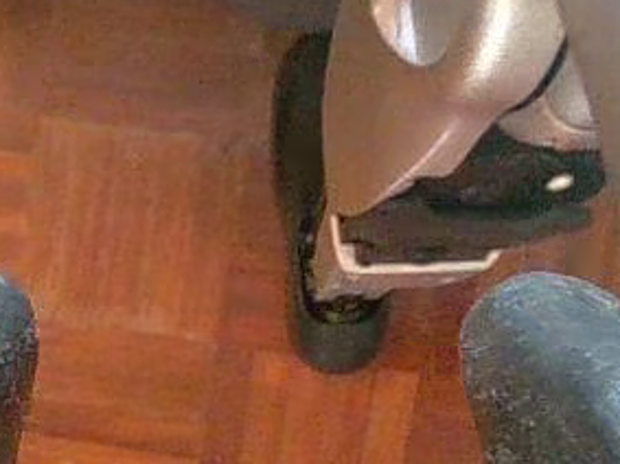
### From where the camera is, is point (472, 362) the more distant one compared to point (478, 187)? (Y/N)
N

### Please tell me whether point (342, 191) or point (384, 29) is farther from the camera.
Point (342, 191)

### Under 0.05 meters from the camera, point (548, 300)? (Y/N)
N

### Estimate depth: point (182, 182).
Approx. 0.607 meters

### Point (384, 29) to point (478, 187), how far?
Approx. 0.053 meters

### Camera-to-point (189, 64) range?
Approx. 0.599 meters

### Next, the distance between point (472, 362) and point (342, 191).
Approx. 0.219 meters

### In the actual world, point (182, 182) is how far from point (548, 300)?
Approx. 0.527 meters

